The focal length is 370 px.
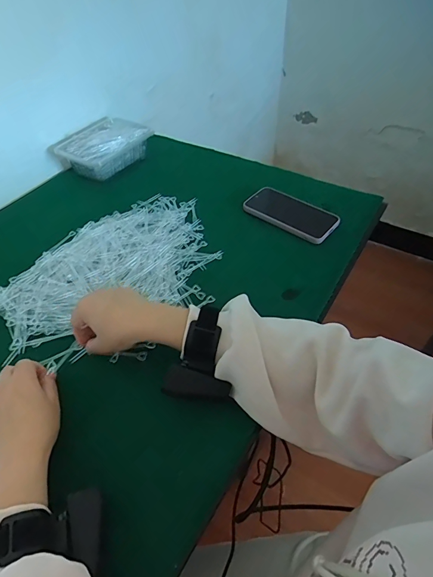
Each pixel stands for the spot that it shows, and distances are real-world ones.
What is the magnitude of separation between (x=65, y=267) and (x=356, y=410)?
0.439 metres

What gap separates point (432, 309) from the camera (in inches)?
54.98

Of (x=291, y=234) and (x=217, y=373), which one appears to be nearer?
(x=217, y=373)

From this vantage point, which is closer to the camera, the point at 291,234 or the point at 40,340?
the point at 40,340

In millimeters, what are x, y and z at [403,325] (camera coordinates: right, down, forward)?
(736, 147, 1448)

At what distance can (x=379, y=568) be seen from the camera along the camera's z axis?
261 mm

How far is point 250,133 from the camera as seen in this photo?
1.500 m

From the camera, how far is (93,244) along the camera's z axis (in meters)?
0.580

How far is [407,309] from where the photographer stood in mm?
1428

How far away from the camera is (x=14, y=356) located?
47.0 centimetres

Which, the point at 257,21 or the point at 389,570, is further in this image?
the point at 257,21

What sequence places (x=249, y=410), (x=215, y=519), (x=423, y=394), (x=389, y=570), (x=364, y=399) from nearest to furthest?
(x=389, y=570) → (x=423, y=394) → (x=364, y=399) → (x=249, y=410) → (x=215, y=519)

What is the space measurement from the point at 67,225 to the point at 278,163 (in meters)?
1.183

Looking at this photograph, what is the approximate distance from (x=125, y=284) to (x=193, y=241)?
0.136m

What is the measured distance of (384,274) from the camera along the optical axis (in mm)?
1444

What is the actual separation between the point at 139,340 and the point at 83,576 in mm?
206

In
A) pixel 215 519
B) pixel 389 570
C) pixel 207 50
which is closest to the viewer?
pixel 389 570

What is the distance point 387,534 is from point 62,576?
0.793 feet

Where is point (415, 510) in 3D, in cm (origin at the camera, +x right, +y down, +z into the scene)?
(15.2, 17.0, 28.1)

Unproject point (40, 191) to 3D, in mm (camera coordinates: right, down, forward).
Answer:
(-382, -210, 797)

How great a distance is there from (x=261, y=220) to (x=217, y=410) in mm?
323

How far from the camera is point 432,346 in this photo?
3.531ft

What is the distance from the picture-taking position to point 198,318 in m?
0.404
